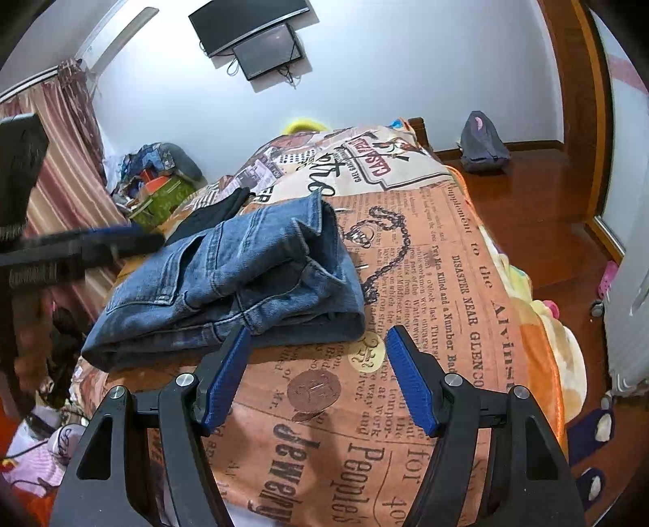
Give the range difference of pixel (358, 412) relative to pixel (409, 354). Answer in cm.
6 cm
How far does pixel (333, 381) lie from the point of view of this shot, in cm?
17 cm
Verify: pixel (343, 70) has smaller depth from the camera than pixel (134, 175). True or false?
true
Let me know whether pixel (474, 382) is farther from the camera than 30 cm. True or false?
false
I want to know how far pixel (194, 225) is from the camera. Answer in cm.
58 cm
